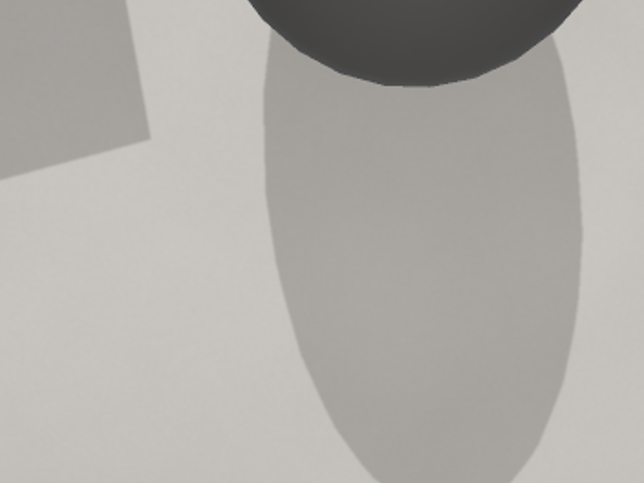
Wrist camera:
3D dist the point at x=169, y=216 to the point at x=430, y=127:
0.038 meters.
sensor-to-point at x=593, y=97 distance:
0.107 meters.
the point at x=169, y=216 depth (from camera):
0.110 meters.
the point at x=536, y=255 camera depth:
0.113 meters.
